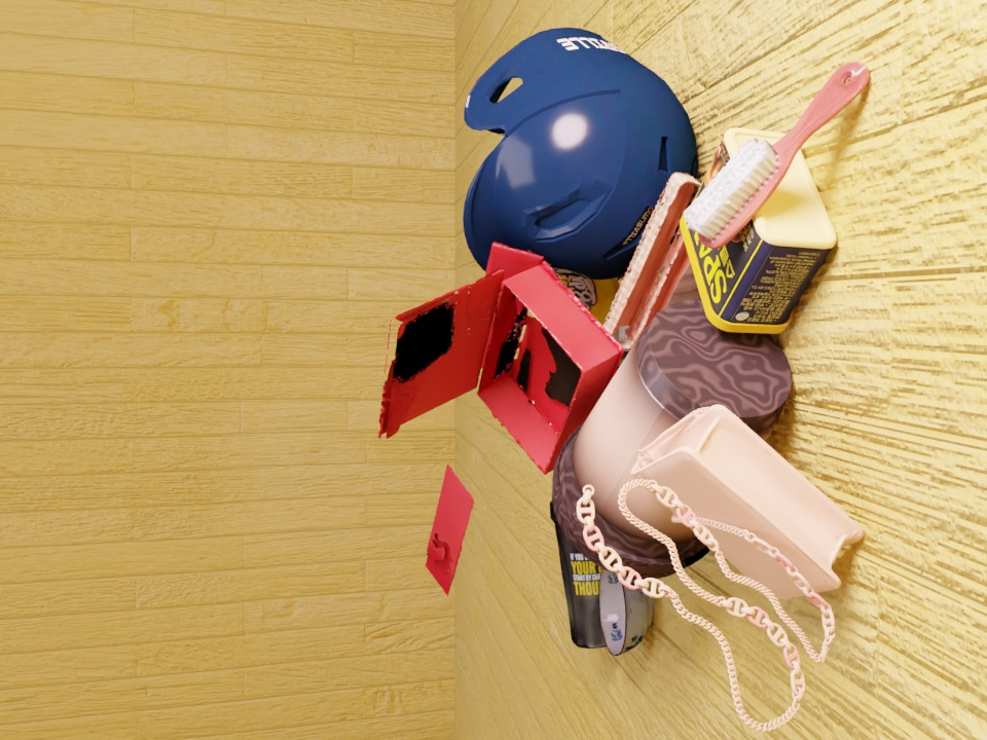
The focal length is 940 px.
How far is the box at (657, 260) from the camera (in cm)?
91.3
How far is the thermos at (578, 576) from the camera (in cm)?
125.3
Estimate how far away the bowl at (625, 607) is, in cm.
115.2
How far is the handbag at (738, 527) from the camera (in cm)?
67.7
